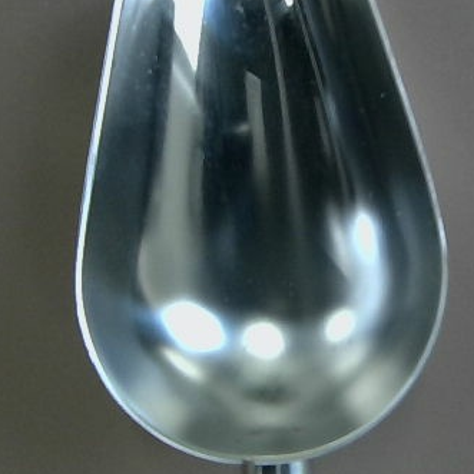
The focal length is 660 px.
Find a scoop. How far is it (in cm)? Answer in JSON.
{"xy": [262, 245], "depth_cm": 19.4}
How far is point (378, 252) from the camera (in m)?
0.20
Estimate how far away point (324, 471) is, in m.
0.22
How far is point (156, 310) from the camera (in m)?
0.20
